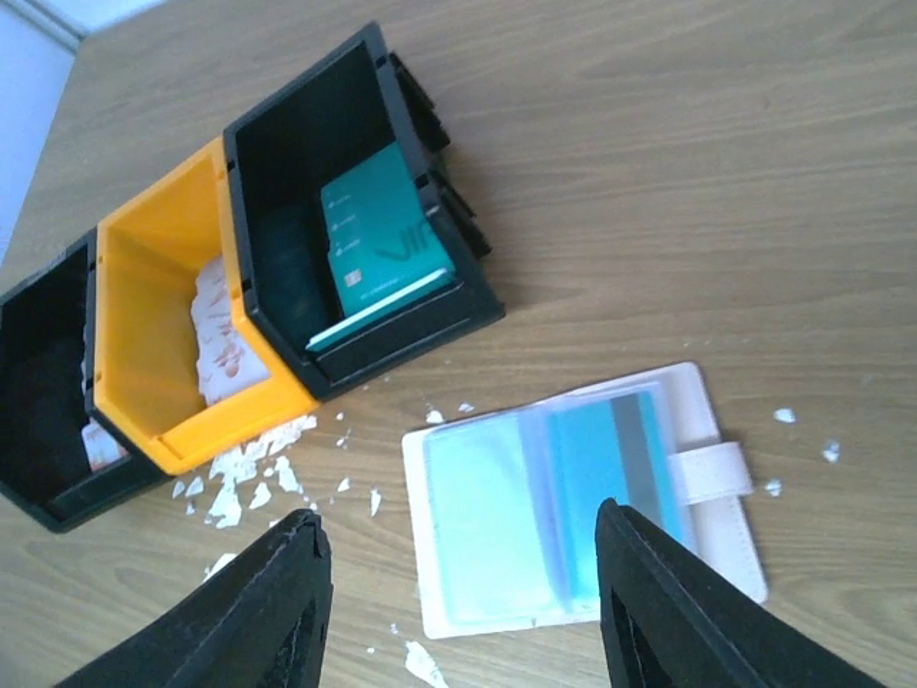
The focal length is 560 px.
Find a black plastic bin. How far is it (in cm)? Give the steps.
Position in the image: (49, 480)
Edges: (24, 281), (93, 515)
Apparent size = √((93 - 24)² + (515 - 281)²) = 244 px
Physical size ≈ 18.1 cm
Depth = focal length × physical size / apparent size = 560 × 18.1 / 244 = 41.5 cm
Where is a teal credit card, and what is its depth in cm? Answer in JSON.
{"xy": [390, 258], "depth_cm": 34.7}
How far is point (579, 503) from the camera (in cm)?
25.7
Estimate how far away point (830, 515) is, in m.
0.223
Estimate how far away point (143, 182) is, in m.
0.529
